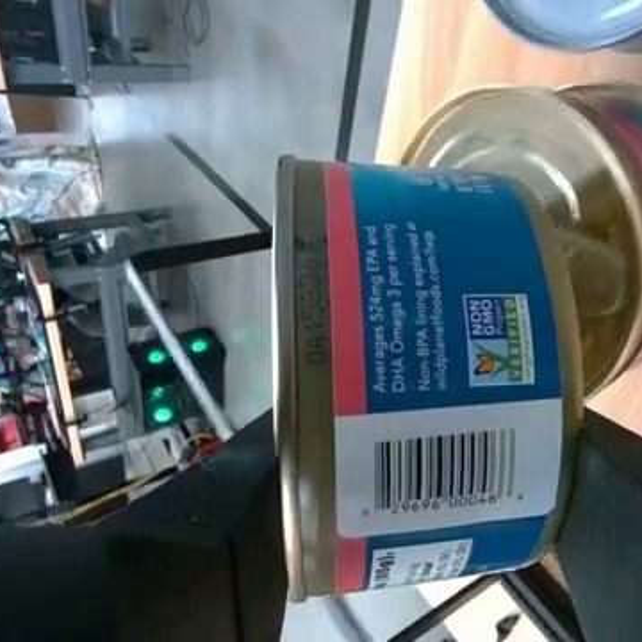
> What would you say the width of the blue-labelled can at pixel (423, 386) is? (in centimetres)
about 4.4 centimetres
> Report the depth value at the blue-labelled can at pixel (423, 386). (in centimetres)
about 8.2 centimetres
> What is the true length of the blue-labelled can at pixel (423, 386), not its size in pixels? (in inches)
about 2.6 inches
